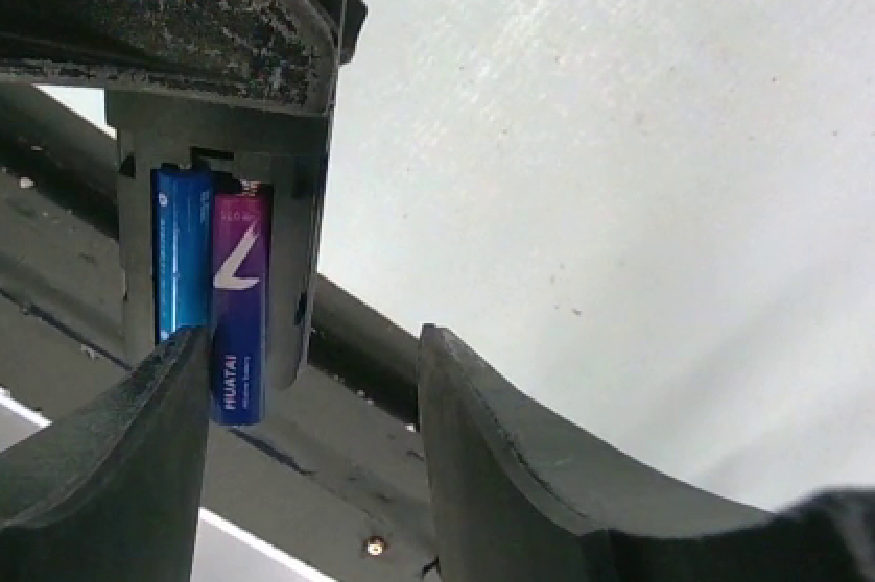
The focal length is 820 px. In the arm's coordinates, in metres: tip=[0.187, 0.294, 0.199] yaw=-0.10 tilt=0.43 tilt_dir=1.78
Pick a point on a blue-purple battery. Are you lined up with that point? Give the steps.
Blue-purple battery: at (239, 213)
Spot straight below the gripper: (319, 313)
Gap right in the image ≈ -0.014 m
Gap up in the image ≈ 0.023 m
Image right, in the arm's axes = (cos(yaw), sin(yaw)) = (cos(-0.10), sin(-0.10)) = (0.995, -0.100)
Image up, in the arm's axes = (-sin(yaw), cos(yaw)) = (0.100, 0.995)
Move = gap right × image right + gap up × image up = -0.014 × (0.995, -0.100) + 0.023 × (0.100, 0.995) = (-0.012, 0.024) m
Goal = tip + move = (0.187, 0.294) + (-0.012, 0.024) = (0.175, 0.318) m
Length of the move = √((-0.012)² + 0.024²) = 0.027 m
Lined up (within 0.02 m)? 0.027 ≥ 0.02, so no
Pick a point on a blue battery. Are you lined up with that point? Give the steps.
Blue battery: at (182, 192)
Spot straight below the gripper: (319, 313)
Gap right in the image ≈ -0.024 m
Gap up in the image ≈ 0.027 m
Image right, in the arm's axes = (cos(yaw), sin(yaw)) = (cos(-0.10), sin(-0.10)) = (0.995, -0.100)
Image up, in the arm's axes = (-sin(yaw), cos(yaw)) = (0.100, 0.995)
Move = gap right × image right + gap up × image up = -0.024 × (0.995, -0.100) + 0.027 × (0.100, 0.995) = (-0.021, 0.029) m
Goal = tip + move = (0.187, 0.294) + (-0.021, 0.029) = (0.166, 0.323) m
Length of the move = √((-0.021)² + 0.029²) = 0.036 m
Lined up (within 0.02 m)? 0.036 ≥ 0.02, so no
